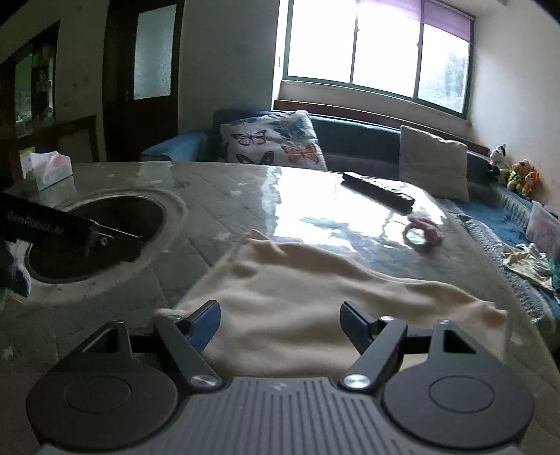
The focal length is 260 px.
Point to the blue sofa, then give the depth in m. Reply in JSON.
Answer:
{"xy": [354, 140], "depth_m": 1.707}

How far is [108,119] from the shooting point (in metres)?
1.941

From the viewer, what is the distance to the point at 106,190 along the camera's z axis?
42.8 cm

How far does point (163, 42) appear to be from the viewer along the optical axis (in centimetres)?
182.4

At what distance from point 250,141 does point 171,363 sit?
156.6 centimetres

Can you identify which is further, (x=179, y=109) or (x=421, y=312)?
(x=179, y=109)

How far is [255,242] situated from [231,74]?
195.2 centimetres

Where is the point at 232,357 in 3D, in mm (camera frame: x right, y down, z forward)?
(-30, 71, 149)

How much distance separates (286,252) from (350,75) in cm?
268.5

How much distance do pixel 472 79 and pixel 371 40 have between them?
1.250 metres

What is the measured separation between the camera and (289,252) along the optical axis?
0.802 ft

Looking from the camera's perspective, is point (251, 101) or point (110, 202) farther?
point (251, 101)

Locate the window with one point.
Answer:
(378,49)

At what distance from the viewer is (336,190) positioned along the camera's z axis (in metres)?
0.479

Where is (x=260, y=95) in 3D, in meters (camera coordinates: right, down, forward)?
(-0.152, -1.127, 1.756)

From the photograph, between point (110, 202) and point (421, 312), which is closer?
point (421, 312)

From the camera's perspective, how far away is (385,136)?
65.53 inches

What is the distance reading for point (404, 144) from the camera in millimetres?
1612

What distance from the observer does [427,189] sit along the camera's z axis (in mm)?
1595
